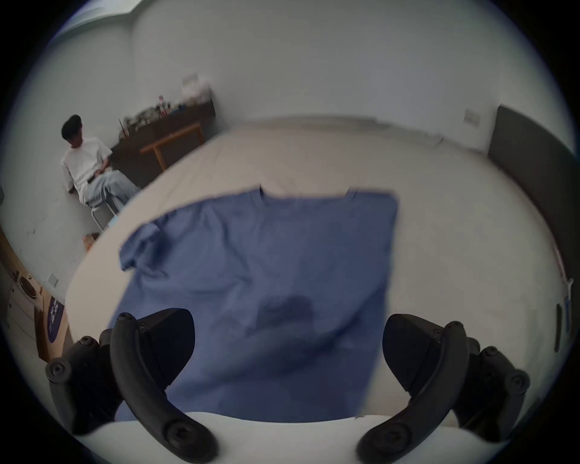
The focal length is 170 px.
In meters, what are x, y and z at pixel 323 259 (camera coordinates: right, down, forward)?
(0.043, 0.034, 0.218)

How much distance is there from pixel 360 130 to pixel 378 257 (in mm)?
770

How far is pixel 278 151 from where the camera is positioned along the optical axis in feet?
1.774

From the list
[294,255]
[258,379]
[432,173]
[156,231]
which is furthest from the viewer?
[432,173]

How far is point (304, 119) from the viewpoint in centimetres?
91.6

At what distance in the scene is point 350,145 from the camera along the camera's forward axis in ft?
1.824

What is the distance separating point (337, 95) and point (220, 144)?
2.652 ft

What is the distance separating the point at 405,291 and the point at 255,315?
188 millimetres

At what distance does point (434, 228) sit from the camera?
9.78 inches

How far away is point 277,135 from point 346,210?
1.977 ft

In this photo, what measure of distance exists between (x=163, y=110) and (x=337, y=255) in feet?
4.939

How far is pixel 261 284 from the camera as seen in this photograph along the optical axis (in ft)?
0.668

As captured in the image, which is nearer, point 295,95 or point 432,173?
point 432,173

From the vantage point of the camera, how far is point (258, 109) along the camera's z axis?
104.4cm

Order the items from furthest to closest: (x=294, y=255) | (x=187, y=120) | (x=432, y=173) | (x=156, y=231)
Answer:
(x=187, y=120), (x=432, y=173), (x=156, y=231), (x=294, y=255)

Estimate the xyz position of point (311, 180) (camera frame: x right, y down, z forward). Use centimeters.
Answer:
(4.8, -11.9, 38.2)

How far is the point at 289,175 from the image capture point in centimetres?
40.6

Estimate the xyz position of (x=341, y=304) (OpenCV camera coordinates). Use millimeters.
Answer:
(54, 75, 166)

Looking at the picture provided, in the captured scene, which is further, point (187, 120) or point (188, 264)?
point (187, 120)

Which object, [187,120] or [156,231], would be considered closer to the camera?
[156,231]

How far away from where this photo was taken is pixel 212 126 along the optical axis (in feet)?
3.943

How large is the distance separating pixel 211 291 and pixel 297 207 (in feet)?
0.654

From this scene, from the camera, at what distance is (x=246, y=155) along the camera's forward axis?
0.544 meters
